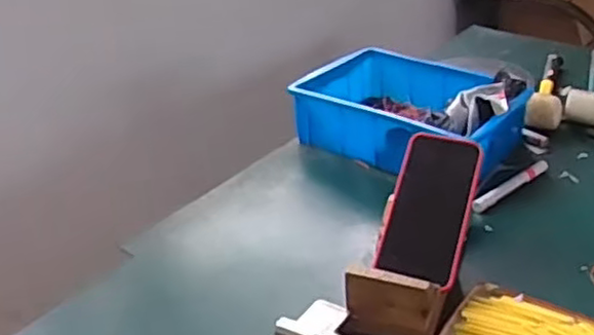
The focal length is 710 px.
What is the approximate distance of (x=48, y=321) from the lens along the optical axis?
2.342 ft

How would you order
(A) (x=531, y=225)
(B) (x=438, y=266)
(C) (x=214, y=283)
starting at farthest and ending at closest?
(A) (x=531, y=225)
(C) (x=214, y=283)
(B) (x=438, y=266)

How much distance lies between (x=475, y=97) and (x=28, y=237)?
783 millimetres

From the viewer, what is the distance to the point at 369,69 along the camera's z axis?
3.507 ft

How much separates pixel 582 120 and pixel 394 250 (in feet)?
1.432

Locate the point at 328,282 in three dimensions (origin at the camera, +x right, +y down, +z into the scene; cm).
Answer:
(3.4, 11.2, 71.1)

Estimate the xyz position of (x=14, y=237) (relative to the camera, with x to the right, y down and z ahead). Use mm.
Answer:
(-441, 108, 1234)

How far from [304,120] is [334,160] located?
0.071 metres

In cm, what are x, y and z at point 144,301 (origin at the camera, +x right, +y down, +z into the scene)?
(-14.2, 12.7, 72.4)

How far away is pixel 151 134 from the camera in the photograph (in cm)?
139.9

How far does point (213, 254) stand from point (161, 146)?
2.243 feet

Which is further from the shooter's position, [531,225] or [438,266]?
[531,225]

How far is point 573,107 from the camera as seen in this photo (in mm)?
970

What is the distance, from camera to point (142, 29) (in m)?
1.348

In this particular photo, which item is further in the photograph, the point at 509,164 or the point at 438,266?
the point at 509,164

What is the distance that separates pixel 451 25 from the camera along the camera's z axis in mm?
2000

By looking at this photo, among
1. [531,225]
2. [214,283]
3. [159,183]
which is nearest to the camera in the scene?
[214,283]

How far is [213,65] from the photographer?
4.820 feet

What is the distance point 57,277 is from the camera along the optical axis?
128.8cm

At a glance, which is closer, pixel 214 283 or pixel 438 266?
pixel 438 266

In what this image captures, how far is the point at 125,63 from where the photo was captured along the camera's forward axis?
133.8 centimetres

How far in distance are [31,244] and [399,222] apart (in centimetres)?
76.1

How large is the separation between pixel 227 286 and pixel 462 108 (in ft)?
1.175
